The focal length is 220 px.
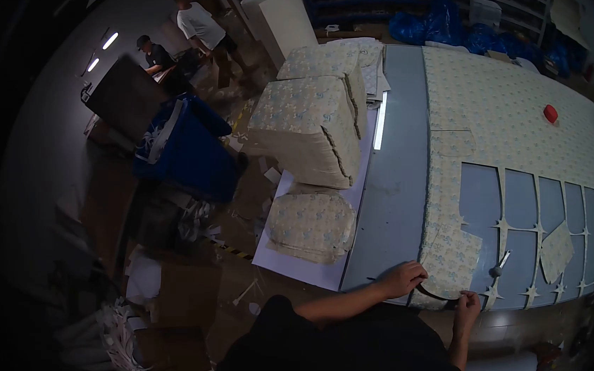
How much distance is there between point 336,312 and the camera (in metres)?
0.456

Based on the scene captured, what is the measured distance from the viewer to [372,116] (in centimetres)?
78.6

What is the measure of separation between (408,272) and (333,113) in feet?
1.436

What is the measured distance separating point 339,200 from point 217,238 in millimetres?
1604

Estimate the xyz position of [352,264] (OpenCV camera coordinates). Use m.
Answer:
(0.163, 0.239, 0.602)

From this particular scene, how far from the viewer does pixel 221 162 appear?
1949 mm

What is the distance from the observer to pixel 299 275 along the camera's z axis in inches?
25.27

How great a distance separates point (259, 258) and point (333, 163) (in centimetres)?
41.4

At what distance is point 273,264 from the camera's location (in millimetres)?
688

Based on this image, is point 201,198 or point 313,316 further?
point 201,198

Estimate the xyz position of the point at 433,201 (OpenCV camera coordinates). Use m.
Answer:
(0.418, 0.054, 0.569)

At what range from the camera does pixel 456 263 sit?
0.467 metres

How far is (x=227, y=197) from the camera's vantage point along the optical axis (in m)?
1.973

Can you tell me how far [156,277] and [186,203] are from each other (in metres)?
1.096

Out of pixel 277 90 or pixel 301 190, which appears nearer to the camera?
pixel 277 90

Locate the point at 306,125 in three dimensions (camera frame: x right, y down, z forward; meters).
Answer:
(0.020, -0.125, 0.441)

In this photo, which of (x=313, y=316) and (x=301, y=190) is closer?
(x=313, y=316)

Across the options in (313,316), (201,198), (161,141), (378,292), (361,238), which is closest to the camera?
(313,316)

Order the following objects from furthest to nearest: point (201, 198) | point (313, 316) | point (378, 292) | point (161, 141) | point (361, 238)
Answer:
point (201, 198) → point (161, 141) → point (361, 238) → point (378, 292) → point (313, 316)

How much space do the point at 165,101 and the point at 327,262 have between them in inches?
75.33

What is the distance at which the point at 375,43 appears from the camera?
856 mm

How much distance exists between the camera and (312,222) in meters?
0.643

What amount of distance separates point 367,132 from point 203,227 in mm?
1897
